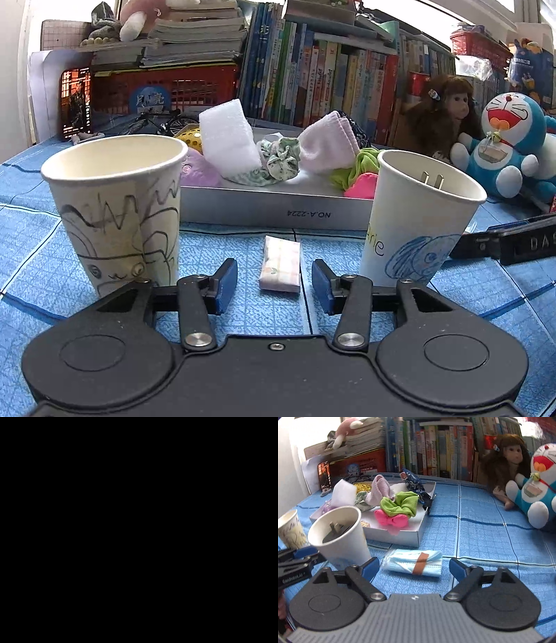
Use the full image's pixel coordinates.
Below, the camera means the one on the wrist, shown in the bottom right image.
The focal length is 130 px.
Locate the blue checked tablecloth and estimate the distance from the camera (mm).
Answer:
(477,524), 251 mm

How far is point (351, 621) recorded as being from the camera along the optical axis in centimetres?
3.6

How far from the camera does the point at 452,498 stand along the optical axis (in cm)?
33.6

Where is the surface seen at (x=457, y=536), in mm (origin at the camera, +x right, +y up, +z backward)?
(75, -14, -224)

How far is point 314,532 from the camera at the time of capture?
0.132 m

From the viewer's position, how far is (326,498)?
429 millimetres

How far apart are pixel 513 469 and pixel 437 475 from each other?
32.0 cm

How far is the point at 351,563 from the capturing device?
0.458 ft

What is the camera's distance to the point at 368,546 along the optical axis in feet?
0.728

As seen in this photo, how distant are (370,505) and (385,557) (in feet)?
0.490

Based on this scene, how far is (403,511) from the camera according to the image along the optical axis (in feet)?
0.740

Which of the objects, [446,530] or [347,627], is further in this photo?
[446,530]

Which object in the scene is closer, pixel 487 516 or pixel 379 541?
pixel 379 541

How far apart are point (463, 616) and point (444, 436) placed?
22.00 inches

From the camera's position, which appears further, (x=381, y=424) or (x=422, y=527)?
(x=381, y=424)

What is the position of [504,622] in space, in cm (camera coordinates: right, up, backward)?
(3.4, -3.7, -3.1)

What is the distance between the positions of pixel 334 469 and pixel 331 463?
51 millimetres

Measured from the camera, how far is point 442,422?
36.3 cm
